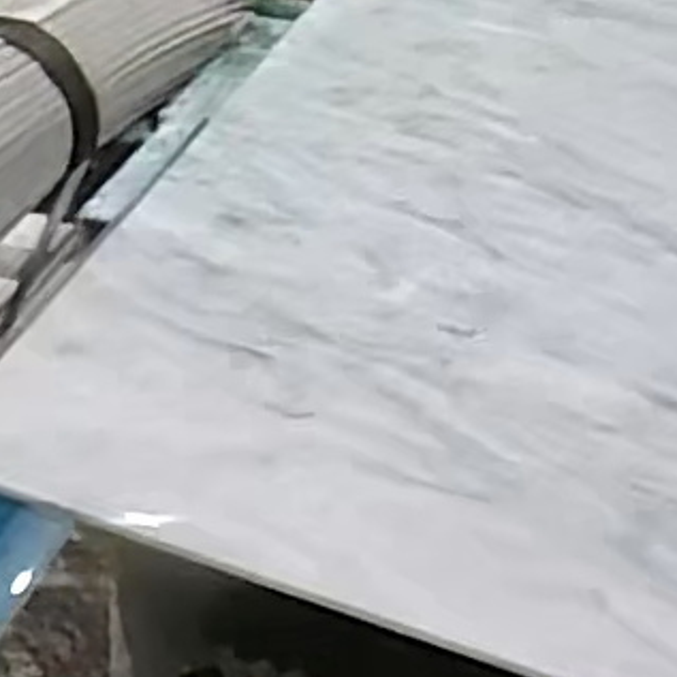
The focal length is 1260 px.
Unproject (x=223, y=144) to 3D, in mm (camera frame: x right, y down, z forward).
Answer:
(-104, -175, 1119)

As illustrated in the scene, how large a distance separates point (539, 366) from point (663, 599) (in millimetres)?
216

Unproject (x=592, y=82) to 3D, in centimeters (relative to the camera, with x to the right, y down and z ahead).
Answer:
(26.7, -27.2, 135.3)

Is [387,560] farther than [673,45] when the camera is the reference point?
No

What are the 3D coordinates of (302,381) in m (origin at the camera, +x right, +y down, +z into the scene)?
(-0.026, 0.029, 0.875)

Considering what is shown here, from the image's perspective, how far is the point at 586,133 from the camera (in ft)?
4.017

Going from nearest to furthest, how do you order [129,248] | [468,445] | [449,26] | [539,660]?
[539,660]
[468,445]
[129,248]
[449,26]

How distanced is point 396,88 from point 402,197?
0.208m

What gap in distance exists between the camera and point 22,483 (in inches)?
30.40

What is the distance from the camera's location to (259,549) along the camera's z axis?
2.468 ft

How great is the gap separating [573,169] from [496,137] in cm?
7.8

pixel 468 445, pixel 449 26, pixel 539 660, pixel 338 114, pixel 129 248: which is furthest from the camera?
pixel 449 26

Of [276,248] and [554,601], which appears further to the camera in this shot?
[276,248]

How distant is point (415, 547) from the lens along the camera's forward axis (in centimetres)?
77.2

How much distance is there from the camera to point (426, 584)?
29.63 inches

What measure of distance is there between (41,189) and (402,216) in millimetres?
465

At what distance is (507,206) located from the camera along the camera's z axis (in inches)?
42.81

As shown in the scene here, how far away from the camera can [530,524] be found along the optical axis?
0.794 metres

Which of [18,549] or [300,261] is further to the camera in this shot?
[300,261]

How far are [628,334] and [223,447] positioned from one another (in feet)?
1.124

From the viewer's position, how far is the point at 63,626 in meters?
0.876

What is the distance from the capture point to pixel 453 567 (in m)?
0.764

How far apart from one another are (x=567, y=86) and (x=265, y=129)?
36.0cm
